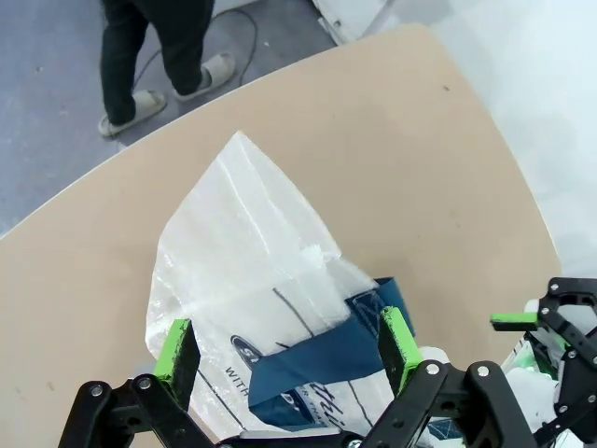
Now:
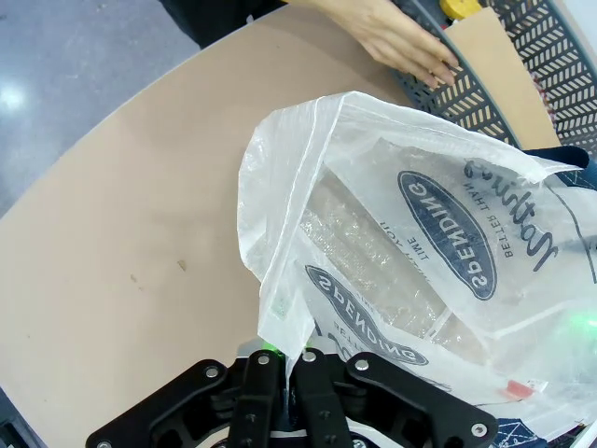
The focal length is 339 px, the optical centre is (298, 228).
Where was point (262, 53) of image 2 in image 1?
[108, 200]
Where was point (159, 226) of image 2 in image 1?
[30, 355]
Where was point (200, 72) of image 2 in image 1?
[56, 217]
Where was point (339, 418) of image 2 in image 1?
on the gripper
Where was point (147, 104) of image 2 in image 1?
[16, 244]
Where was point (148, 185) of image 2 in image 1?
[20, 319]
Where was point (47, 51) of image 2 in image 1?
out of view
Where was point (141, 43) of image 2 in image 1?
[70, 114]
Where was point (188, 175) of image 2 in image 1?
[48, 316]
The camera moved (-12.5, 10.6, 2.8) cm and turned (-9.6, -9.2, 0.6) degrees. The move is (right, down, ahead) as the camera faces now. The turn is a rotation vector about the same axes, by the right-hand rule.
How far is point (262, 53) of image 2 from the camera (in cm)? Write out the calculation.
Match in image 1: (108, 200)
Lens distortion: too large to triangulate
Estimated depth ≈ 34.9 cm
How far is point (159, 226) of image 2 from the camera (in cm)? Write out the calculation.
Match in image 1: (30, 355)
Lens distortion: too large to triangulate
Estimated depth ≈ 34.4 cm
